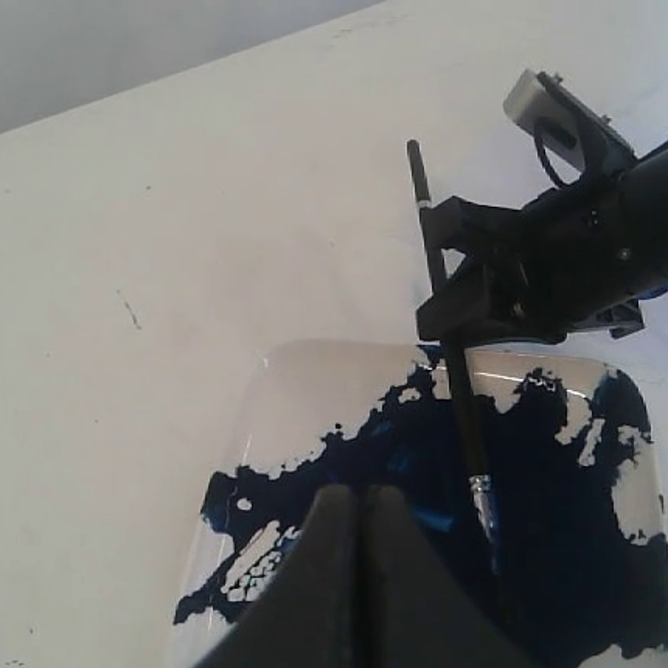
### The distance from the gripper fingertips to the paint-smeared plate at x=358, y=415 is what? I need it in centimetres.
34.1 cm.

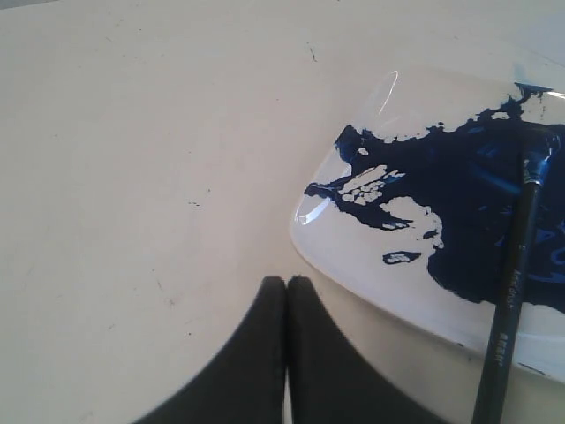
### The distance from the gripper fingertips to the paint-smeared plate at x=403, y=216 is what? I need it in centimetres.
19.0 cm.

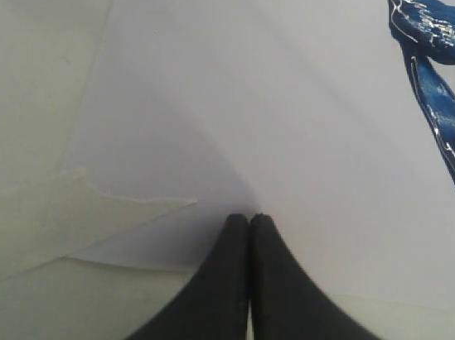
### The distance from the gripper fingertips to the paper at x=40, y=224 is what? I need it in centimetres.
5.8 cm.

